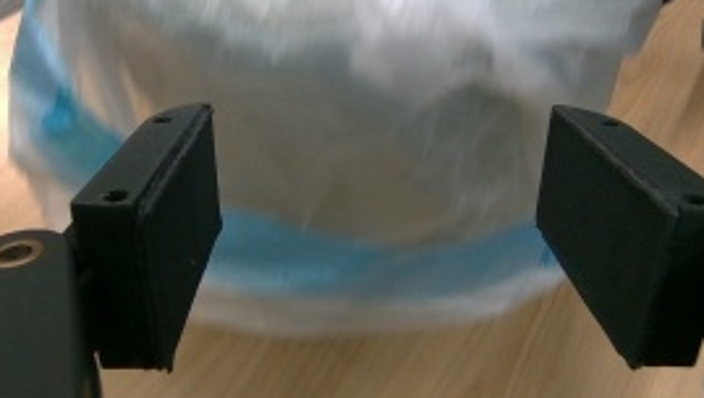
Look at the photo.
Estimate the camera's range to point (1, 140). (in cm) 40.1 centimetres.
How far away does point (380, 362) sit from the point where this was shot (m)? 0.293 metres.
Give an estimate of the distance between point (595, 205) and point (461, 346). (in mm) 219 millimetres.
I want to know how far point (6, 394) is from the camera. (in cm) 5.3 centimetres.
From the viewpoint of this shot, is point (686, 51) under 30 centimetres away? No.
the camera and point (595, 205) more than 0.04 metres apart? Yes.
